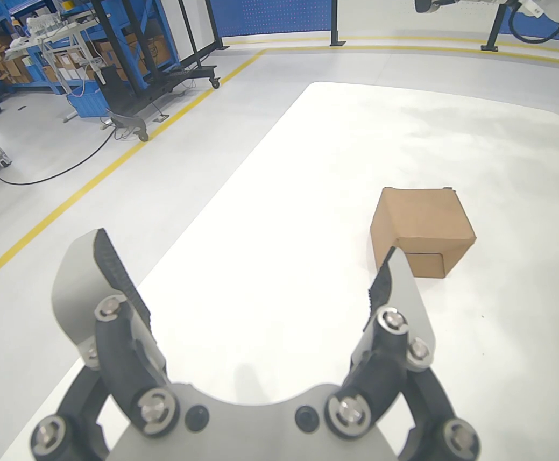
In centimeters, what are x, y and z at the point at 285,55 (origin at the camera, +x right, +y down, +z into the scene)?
(7.5, -194.7, 286.6)

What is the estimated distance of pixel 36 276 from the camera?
113.5 cm

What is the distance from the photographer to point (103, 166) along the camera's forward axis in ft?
5.688

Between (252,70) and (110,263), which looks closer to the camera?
(110,263)

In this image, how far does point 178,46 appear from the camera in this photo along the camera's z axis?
9.019ft

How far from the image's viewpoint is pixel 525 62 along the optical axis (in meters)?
2.178

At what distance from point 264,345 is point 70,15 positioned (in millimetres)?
2758

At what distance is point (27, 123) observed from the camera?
2560 millimetres

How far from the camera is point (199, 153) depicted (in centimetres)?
169.9

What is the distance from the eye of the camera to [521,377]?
26.0 centimetres

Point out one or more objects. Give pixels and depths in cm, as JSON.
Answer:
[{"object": "carton", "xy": [420, 230], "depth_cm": 29.5}]

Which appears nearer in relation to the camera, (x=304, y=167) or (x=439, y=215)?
(x=439, y=215)

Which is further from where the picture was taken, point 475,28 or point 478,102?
point 475,28

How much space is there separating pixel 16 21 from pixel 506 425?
405.3cm

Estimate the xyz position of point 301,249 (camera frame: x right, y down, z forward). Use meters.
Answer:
(0.032, 0.028, 0.383)

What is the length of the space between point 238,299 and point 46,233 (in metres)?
1.648

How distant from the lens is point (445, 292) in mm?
328

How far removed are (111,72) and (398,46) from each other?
8.802ft
